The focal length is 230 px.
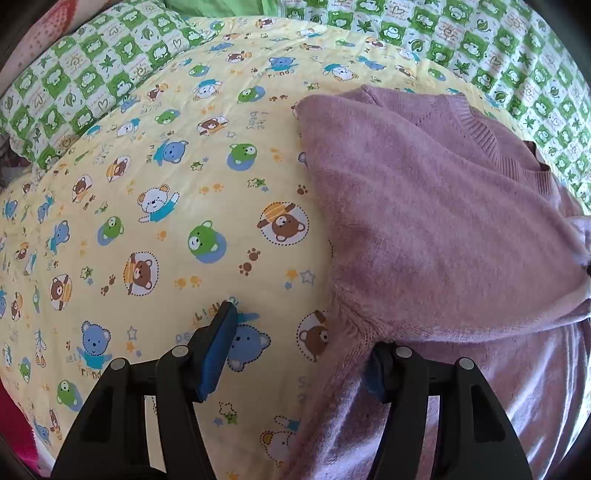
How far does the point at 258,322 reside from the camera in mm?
123

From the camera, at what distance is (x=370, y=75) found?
192 millimetres

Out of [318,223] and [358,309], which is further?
[318,223]

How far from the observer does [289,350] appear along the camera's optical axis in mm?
117

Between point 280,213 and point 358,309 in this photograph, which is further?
point 280,213

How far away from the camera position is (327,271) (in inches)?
5.36

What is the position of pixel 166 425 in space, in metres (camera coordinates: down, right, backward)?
(0.047, -0.033, -0.040)

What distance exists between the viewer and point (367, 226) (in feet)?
0.387

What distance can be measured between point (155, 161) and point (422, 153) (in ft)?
0.722

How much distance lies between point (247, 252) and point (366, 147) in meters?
0.107

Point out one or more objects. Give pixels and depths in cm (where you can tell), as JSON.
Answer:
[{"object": "purple sweater", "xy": [435, 236], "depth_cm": 11.8}, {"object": "yellow sheet", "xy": [155, 207], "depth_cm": 14.8}, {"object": "ribbed neckline", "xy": [490, 144]}]

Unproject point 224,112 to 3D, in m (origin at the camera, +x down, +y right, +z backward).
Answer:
(-0.130, -0.064, -0.185)

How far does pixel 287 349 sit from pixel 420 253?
0.299 feet

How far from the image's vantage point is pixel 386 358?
0.075m

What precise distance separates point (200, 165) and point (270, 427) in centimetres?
18.7

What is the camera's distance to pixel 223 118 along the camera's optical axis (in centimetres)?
18.2

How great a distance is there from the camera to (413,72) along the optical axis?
0.202m

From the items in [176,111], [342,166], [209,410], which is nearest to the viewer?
[209,410]
